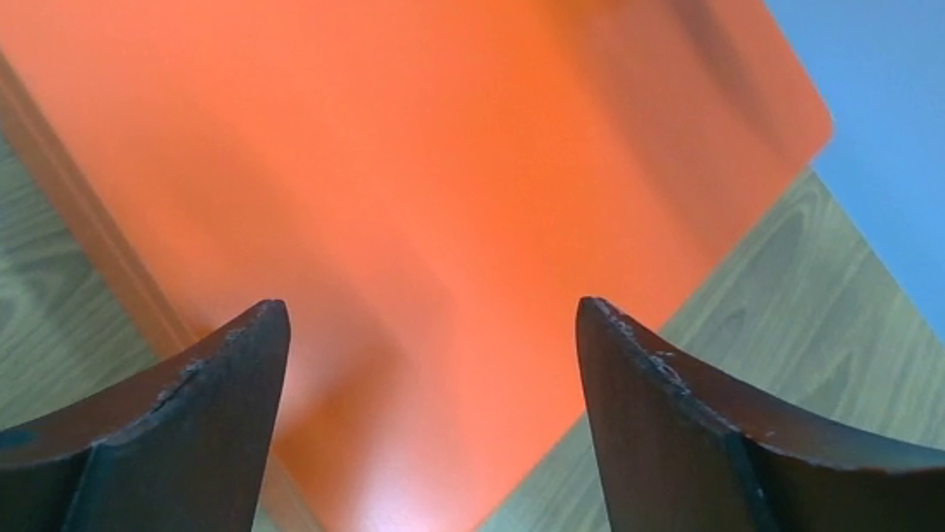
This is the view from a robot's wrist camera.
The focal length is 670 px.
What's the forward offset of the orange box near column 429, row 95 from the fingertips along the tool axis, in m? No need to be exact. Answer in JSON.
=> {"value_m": 0.10}
